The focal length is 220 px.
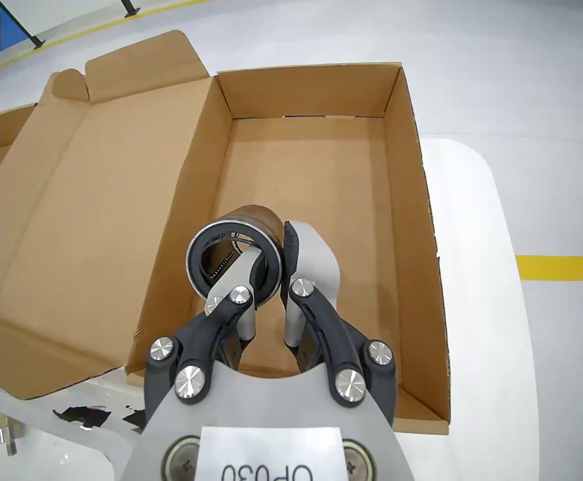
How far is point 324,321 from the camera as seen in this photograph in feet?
0.258

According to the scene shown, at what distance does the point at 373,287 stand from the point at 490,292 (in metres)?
0.113

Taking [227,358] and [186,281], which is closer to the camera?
[227,358]

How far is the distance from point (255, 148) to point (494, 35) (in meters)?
2.067

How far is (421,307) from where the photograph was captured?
166 millimetres

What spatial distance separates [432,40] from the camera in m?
1.210

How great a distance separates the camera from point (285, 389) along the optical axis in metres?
0.062

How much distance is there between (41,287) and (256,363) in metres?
0.217

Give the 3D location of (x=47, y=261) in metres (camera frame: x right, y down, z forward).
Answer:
(-0.232, 0.014, 0.211)

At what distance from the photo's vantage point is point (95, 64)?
10.00 inches

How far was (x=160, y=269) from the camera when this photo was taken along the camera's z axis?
0.186 m

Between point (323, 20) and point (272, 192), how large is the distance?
192.3cm

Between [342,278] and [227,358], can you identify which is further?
[342,278]

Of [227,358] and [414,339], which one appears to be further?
[414,339]

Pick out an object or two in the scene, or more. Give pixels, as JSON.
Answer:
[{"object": "dark cylindrical bearing", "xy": [233, 254]}]

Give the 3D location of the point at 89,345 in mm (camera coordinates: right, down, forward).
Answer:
(-150, 77, 171)

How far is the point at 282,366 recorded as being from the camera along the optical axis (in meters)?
0.201

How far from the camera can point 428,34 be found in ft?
4.045
